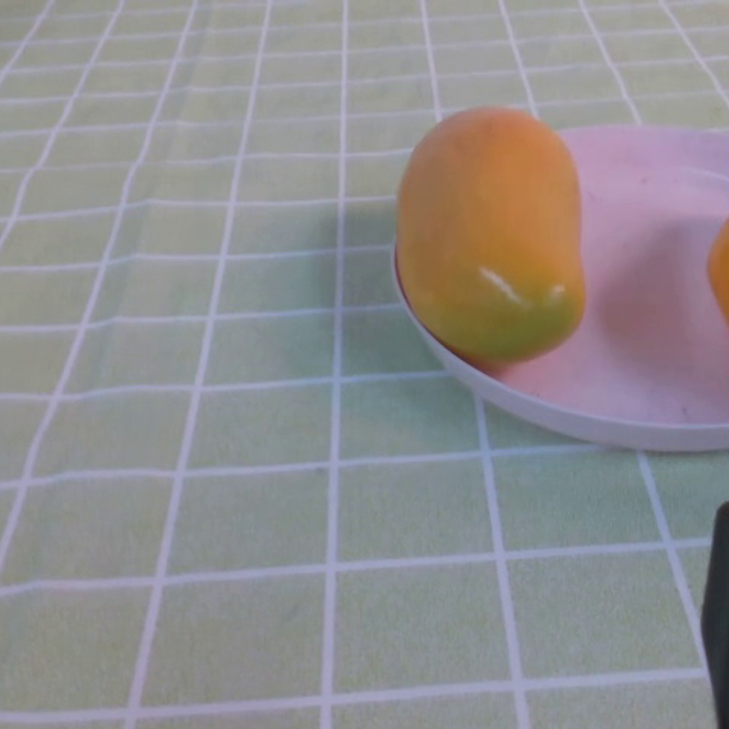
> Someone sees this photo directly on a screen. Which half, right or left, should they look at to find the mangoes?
right
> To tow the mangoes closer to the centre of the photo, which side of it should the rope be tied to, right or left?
left
